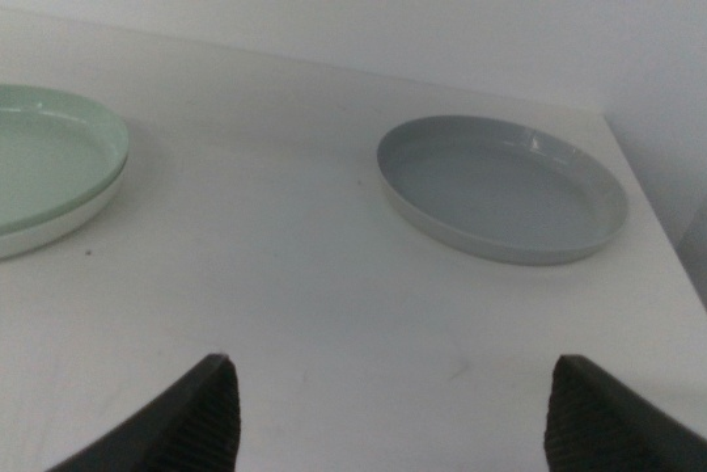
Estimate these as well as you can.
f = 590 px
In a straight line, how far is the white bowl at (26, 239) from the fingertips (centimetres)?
I'd put it at 28.3 cm.
